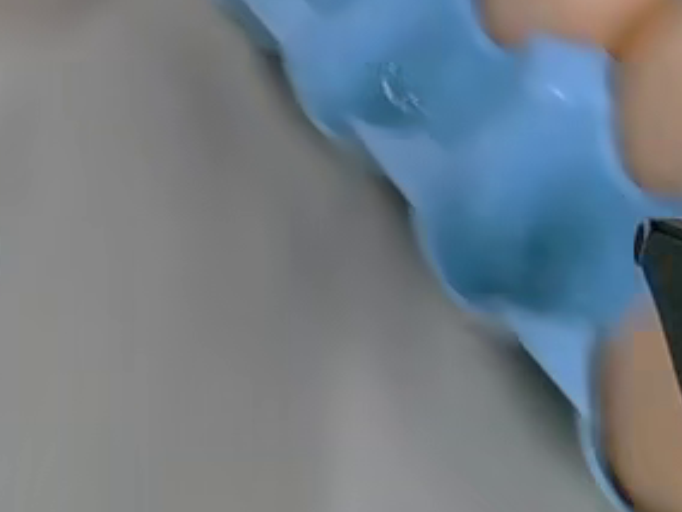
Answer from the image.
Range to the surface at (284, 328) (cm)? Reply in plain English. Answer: 19.8 cm, roughly.
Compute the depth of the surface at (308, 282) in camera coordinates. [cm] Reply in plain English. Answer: Approximately 20.6 cm.
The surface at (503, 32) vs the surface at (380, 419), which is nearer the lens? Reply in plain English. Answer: The surface at (380, 419), by the look of it.
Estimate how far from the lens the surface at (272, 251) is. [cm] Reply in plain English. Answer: It's about 21.0 cm away.
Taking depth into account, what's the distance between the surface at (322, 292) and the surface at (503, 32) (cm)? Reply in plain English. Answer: approx 7.4 cm
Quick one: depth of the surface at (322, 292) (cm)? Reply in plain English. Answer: It's 20.5 cm away.
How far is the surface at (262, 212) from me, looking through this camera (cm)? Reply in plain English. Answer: 21.6 cm or so.
